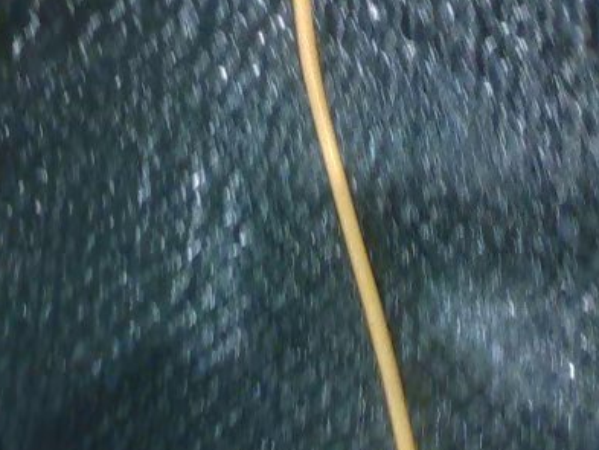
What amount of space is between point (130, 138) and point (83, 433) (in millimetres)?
106

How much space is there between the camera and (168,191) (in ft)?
1.078

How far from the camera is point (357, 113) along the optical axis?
326 millimetres

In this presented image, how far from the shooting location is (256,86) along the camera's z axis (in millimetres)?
331

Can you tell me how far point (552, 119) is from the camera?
1.051 ft

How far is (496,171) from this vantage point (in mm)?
320

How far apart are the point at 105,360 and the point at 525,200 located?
0.506 ft

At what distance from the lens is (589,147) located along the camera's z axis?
1.043 ft

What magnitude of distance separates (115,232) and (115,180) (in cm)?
1.9

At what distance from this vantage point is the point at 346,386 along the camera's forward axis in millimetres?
313

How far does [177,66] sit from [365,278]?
0.333 ft

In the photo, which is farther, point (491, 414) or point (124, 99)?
point (124, 99)

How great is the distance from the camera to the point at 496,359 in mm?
310

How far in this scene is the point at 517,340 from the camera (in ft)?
1.019

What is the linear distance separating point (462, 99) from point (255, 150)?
0.242 ft

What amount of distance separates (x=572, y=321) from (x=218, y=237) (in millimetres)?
122

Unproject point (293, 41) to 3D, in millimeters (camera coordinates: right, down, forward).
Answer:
(-2, -65, 331)

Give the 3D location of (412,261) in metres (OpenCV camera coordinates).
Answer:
(0.038, 0.013, 0.318)

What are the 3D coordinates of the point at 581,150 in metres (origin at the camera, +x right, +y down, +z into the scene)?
(0.095, -0.025, 0.318)
